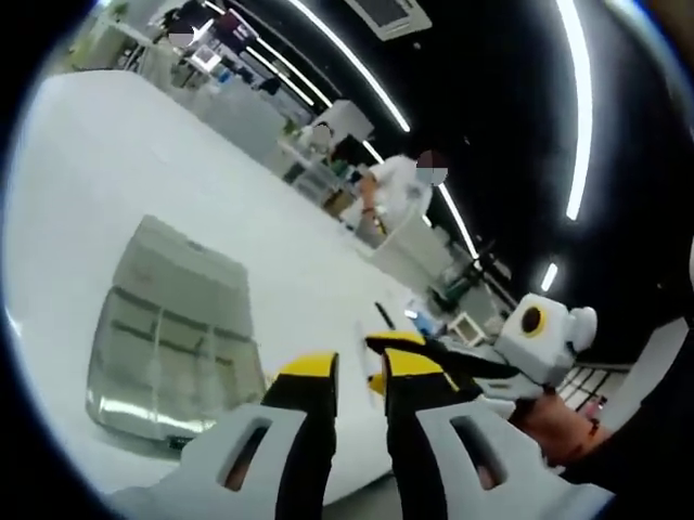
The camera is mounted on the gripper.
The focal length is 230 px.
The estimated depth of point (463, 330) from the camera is 1.100 meters.
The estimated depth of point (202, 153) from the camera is 0.531 meters.
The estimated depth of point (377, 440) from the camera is 0.264 meters.
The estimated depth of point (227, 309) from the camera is 0.218 meters.
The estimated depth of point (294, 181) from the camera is 2.876 meters.
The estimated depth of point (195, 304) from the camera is 0.185 meters.
